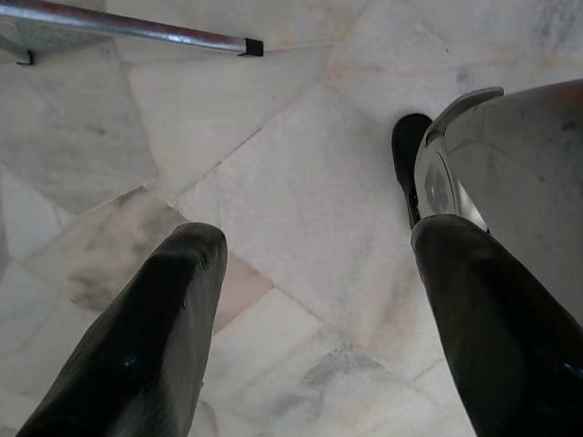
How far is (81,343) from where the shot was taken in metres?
0.06

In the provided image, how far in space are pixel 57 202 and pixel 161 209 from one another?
20.5cm

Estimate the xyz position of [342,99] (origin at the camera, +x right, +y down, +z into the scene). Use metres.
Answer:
(0.078, -0.180, 0.587)

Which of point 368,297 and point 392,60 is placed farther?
point 368,297

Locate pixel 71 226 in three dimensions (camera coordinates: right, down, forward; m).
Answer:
(-0.406, 0.014, 0.725)

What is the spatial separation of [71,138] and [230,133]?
0.937 feet

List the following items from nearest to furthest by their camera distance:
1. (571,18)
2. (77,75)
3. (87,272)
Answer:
(571,18) → (77,75) → (87,272)

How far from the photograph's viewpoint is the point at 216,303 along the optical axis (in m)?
0.10

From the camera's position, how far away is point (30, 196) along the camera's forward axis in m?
0.72

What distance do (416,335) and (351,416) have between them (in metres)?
0.21

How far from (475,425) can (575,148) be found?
0.338 feet

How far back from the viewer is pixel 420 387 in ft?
2.23

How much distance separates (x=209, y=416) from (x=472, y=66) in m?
0.79

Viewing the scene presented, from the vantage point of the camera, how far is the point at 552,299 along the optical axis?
0.07m

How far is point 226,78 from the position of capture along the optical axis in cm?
60.7

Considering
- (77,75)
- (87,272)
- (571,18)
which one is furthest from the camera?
(87,272)

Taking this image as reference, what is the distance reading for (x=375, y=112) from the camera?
584 mm

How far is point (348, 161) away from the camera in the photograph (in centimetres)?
60.7

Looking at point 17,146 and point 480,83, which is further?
point 17,146

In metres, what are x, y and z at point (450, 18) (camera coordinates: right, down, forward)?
(0.222, -0.280, 0.537)

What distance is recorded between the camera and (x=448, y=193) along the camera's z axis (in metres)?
0.29

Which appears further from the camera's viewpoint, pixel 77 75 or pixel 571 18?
pixel 77 75

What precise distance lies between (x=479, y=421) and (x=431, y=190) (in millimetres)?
275
